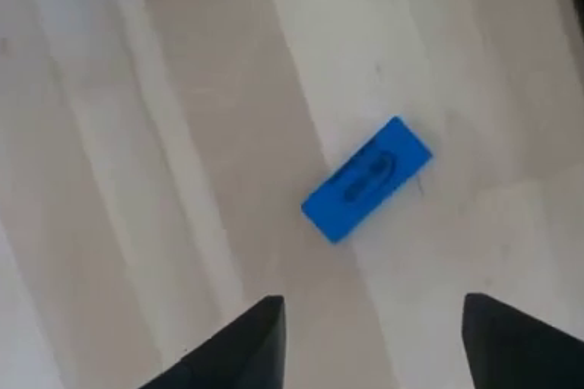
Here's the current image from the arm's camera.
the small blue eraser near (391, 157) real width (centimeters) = 2
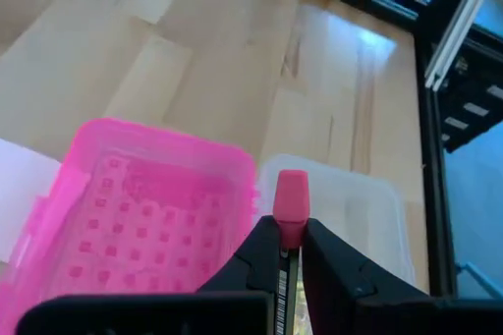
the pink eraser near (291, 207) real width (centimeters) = 1
